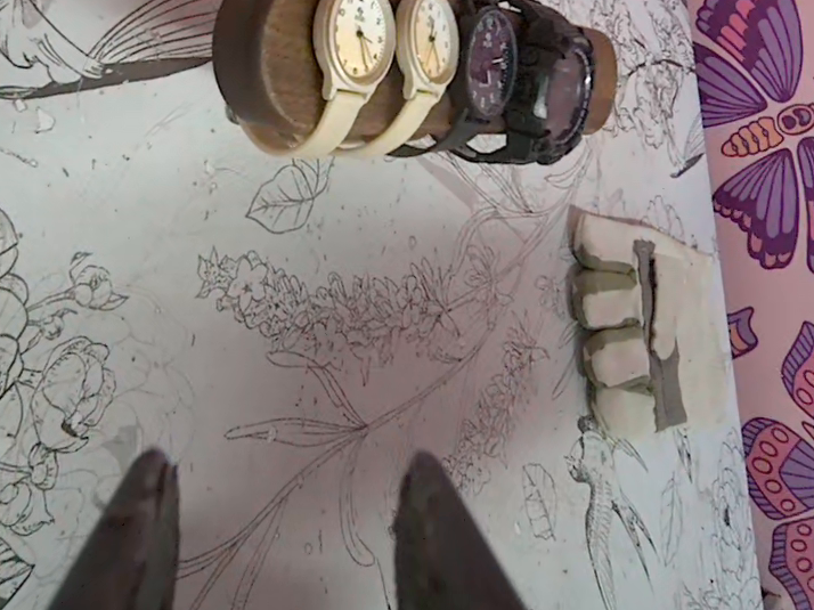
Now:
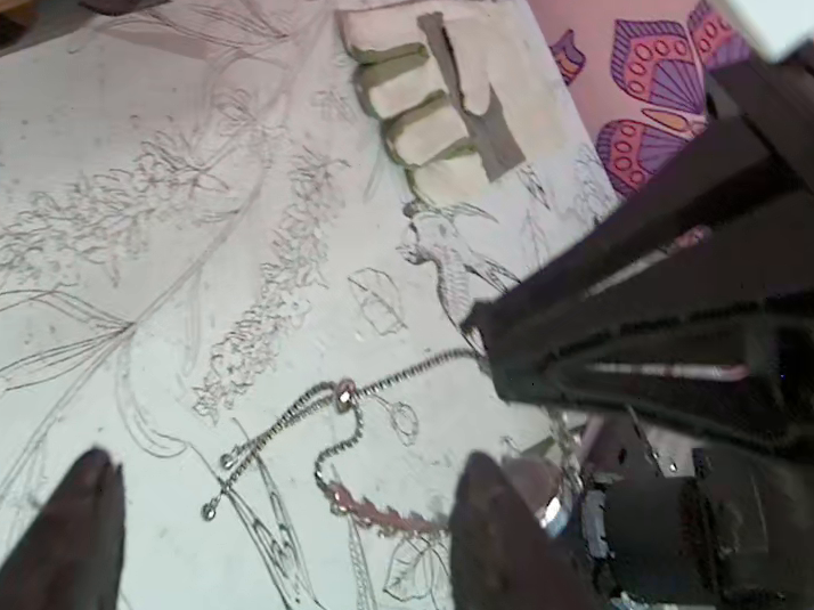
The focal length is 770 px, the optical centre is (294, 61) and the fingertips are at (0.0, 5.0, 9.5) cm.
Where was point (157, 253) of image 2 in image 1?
[397, 370]
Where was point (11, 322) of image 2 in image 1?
[292, 380]
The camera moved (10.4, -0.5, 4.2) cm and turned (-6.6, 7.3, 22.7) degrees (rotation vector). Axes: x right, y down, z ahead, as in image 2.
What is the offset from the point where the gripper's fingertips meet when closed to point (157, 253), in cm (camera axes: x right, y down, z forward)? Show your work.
Same point in image 1: (397, 370)
Lens distortion: small
Without the rotation = (397, 370) rotated by (6.6, -7.3, -22.7) degrees = (387, 228)
Disparity in x = 387 − 157 = 230 px
Pixels from centre = 387 − 294 = 93 px
Depth = (focal length × move right − pixels from centre × move ahead) / disparity = (770 × 10.4 − 93 × 4.2) / 230 = (8008 − 390.6) / 230 = 7617.4 / 230 = 33.1 cm
Right of the camera ≈ -5.8 cm
Down from the camera ≈ 7.8 cm
From the fingertips = (right, down, depth) − fingertips = (-5.8, 7.8, 33.1) − (0.0, 5.0, 9.5) = (-5.8, 2.8, 23.6) cm
If I closed now, would that point be between the fingertips? no
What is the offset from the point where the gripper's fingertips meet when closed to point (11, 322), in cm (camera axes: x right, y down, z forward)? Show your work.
Same point in image 1: (292, 380)
Lens distortion: small
Without the rotation = (292, 380) rotated by (6.6, -7.3, -22.7) degrees = (300, 278)
Disparity in x = 300 − 11 = 289 px
Pixels from centre = 300 − 294 = 6 px
Depth = (focal length × move right − pixels from centre × move ahead) / disparity = (770 × 10.4 − 6 × 4.2) / 289 = (8008 − 25.2) / 289 = 7982.8 / 289 = 27.6 cm
Right of the camera ≈ -10.1 cm
Down from the camera ≈ 8.8 cm
From the fingertips = (right, down, depth) − fingertips = (-10.1, 8.8, 27.6) − (0.0, 5.0, 9.5) = (-10.1, 3.8, 18.1) cm
If I closed now, would that point be between the fingertips? no
